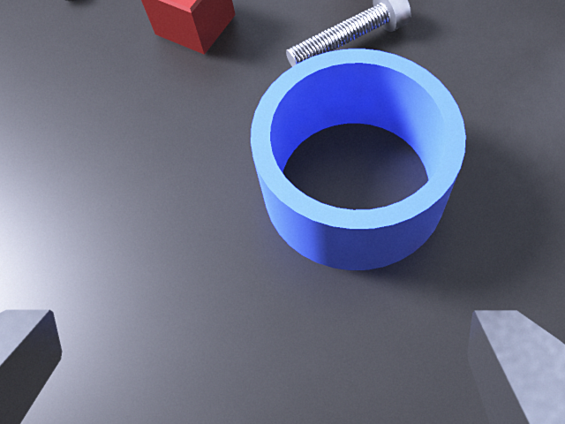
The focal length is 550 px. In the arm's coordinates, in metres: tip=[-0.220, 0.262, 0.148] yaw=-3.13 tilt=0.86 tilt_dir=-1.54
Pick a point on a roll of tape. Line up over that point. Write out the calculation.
Roll of tape: pixel (366, 101)
Where the gripper would land if it went straight down: (308, 419)
Offset right in the picture ≈ 0.029 m
Offset up in the picture ≈ 0.150 m
Picture right, in the arm's axes = (cos(yaw), sin(yaw)) = (cos(-3.13), sin(-3.13)) = (-1.000, -0.012)
Picture up, in the arm's axes = (-sin(yaw), cos(yaw)) = (0.012, -1.000)
Move = offset right · picture right + offset up · picture up = 0.029 · (-1.000, -0.012) + 0.150 · (0.012, -1.000) = (-0.027, -0.150) m
Target = tip + move = (-0.220, 0.262) + (-0.027, -0.150) = (-0.247, 0.112) m
Length of the move = √((-0.027)² + (-0.150)²) = 0.152 m
Lined up before moving (within 0.02 m)? 0.152 ≥ 0.02, so no
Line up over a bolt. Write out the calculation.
Bolt: pixel (353, 29)
Where the gripper would land if it went straight down: (308, 419)
Offset right in the picture ≈ 0.023 m
Offset up in the picture ≈ 0.203 m
Picture right, in the arm's axes = (cos(yaw), sin(yaw)) = (cos(-3.13), sin(-3.13)) = (-1.000, -0.012)
Picture up, in the arm's axes = (-sin(yaw), cos(yaw)) = (0.012, -1.000)
Move = offset right · picture right + offset up · picture up = 0.023 · (-1.000, -0.012) + 0.203 · (0.012, -1.000) = (-0.021, -0.203) m
Target = tip + move = (-0.220, 0.262) + (-0.021, -0.203) = (-0.241, 0.059) m
Length of the move = √((-0.021)² + (-0.203)²) = 0.204 m
Lined up before moving (within 0.02 m)? 0.204 ≥ 0.02, so no
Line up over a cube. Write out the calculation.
Cube: pixel (190, 20)
Where the gripper would land if it went straight down: (308, 419)
Offset right in the picture ≈ -0.066 m
Offset up in the picture ≈ 0.199 m
Picture right, in the arm's axes = (cos(yaw), sin(yaw)) = (cos(-3.13), sin(-3.13)) = (-1.000, -0.012)
Picture up, in the arm's axes = (-sin(yaw), cos(yaw)) = (0.012, -1.000)
Move = offset right · picture right + offset up · picture up = -0.066 · (-1.000, -0.012) + 0.199 · (0.012, -1.000) = (0.068, -0.198) m
Target = tip + move = (-0.220, 0.262) + (0.068, -0.198) = (-0.152, 0.064) m
Length of the move = √(0.068² + (-0.198)²) = 0.209 m
Lined up before moving (within 0.02 m)? 0.209 ≥ 0.02, so no
